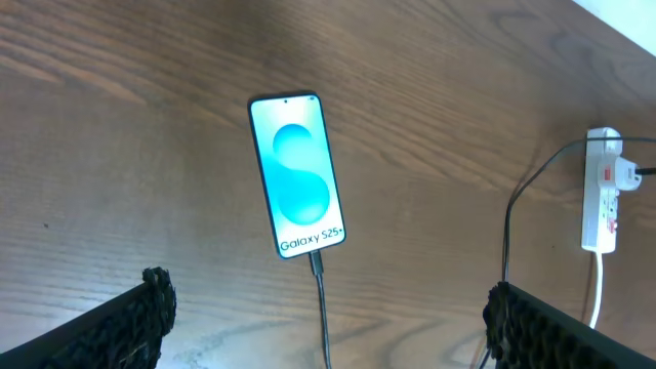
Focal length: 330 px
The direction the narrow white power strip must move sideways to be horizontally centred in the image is left.
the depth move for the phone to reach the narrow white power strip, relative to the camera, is farther
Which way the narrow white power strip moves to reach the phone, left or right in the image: left.
